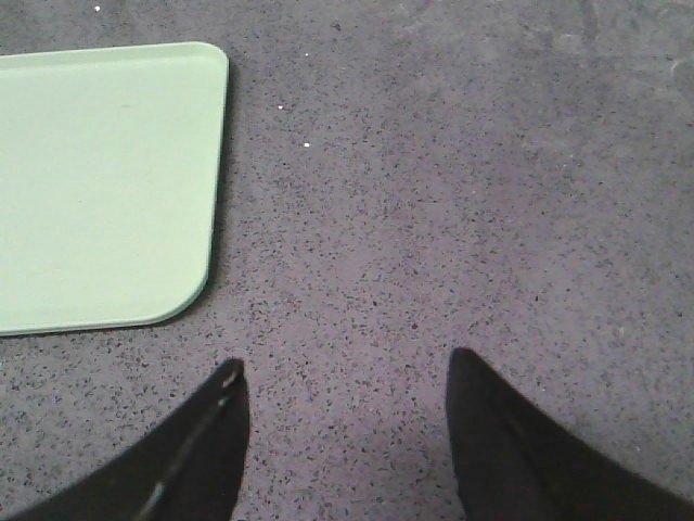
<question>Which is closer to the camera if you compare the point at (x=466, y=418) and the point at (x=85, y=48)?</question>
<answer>point at (x=466, y=418)</answer>
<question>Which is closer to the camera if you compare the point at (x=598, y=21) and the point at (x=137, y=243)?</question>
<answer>point at (x=137, y=243)</answer>
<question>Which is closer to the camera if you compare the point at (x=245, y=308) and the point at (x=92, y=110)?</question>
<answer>point at (x=245, y=308)</answer>
